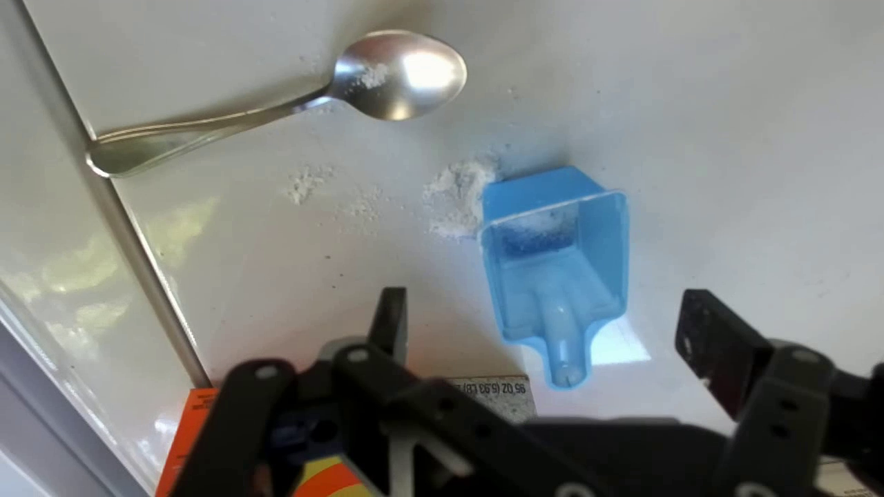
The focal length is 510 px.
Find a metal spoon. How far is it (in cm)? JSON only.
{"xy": [400, 71], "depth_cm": 19.5}
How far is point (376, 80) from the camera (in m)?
0.203
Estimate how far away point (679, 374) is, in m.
0.361
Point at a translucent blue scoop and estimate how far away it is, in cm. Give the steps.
Location: (554, 235)
Endpoints: (553, 170), (553, 386)
Span in the image = 386 - 170 = 216 px
Physical span ≈ 11.1 cm
Distance from the camera = focal length * physical span / span in the image = 510 * 11.1 / 216 = 26.2 cm
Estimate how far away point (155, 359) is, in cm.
31.1
